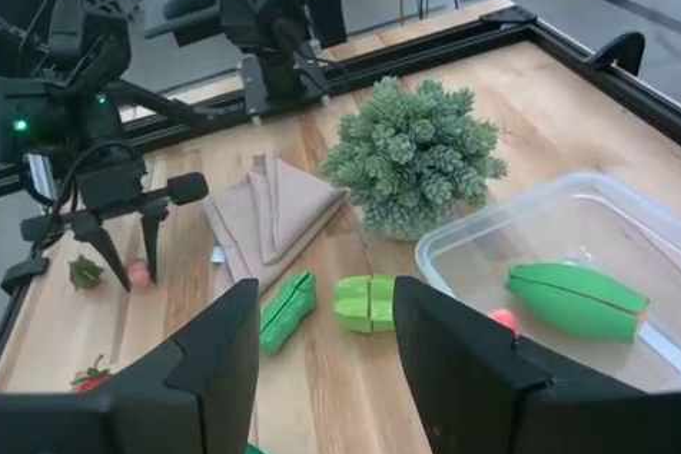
- the green pod seen at (575, 298) measured width (cm): 4.8
- viewer distance to the green pod seen at (575, 298) (cm): 31.9
